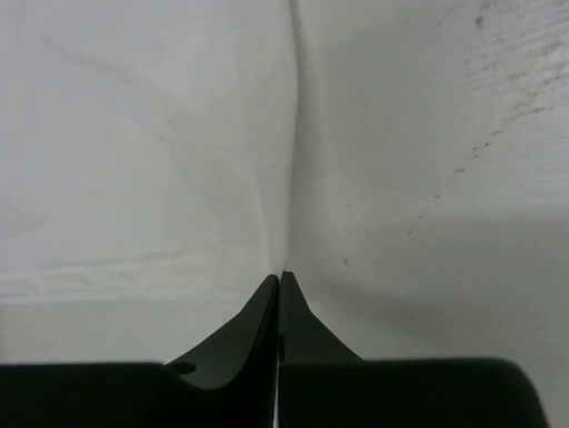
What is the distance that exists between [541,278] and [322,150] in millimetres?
93

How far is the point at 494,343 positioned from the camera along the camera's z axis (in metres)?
0.153

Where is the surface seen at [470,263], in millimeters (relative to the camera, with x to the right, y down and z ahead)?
(67, 18, 155)

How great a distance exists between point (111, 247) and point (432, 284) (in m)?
0.188

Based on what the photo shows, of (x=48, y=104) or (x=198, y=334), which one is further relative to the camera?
(x=48, y=104)

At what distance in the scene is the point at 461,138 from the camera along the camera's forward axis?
15.2cm

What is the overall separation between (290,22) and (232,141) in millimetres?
57

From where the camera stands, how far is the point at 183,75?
218mm

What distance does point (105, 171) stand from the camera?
25.9 centimetres

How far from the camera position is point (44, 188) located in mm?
298

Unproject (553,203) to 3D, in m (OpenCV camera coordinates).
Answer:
(0.087, -0.003, 0.139)

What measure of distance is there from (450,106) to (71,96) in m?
0.224

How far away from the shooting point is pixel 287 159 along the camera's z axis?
19.0 cm

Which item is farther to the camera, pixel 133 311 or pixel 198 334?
pixel 133 311

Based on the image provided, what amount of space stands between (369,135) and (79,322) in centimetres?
23.6

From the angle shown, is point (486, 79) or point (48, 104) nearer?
point (486, 79)

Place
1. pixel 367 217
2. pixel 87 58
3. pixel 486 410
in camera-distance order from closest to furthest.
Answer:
pixel 486 410 < pixel 367 217 < pixel 87 58

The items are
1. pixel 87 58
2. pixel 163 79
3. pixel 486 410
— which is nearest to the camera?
pixel 486 410

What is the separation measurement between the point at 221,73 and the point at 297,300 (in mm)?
128

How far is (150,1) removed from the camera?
0.740ft

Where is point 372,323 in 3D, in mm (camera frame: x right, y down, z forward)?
(36, 45, 179)

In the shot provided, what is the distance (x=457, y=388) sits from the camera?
32 mm

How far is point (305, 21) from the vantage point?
0.589 feet
